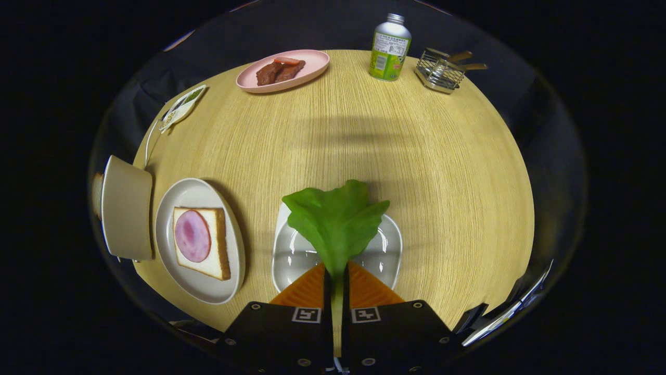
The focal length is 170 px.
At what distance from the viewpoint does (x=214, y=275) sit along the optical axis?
157 mm

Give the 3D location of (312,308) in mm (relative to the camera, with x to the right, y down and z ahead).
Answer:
(-13, 68, 70)

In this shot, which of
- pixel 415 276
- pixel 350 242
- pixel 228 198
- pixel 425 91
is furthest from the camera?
pixel 425 91

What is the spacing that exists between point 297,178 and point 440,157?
20.6 cm

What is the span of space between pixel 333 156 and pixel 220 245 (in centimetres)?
20.0

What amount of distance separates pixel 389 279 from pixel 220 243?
0.711 ft

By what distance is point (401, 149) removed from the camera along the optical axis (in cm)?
21.9

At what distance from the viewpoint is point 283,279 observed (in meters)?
0.173

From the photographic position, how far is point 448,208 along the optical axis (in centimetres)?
19.6

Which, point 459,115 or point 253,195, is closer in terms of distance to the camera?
point 253,195

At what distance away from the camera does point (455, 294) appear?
0.164 meters

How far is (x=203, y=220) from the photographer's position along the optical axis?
0.172 metres

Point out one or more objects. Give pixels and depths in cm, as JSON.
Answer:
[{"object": "white tray", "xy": [388, 245], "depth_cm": 18.3}, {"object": "leafy greens", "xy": [337, 224], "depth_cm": 15.9}]

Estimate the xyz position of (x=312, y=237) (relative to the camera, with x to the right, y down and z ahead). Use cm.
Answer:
(-2.3, 4.5, 15.1)

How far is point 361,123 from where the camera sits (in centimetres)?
23.1

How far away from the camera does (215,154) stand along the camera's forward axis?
0.223 metres

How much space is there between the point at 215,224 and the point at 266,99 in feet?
0.855

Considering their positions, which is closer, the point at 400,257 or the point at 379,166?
the point at 400,257
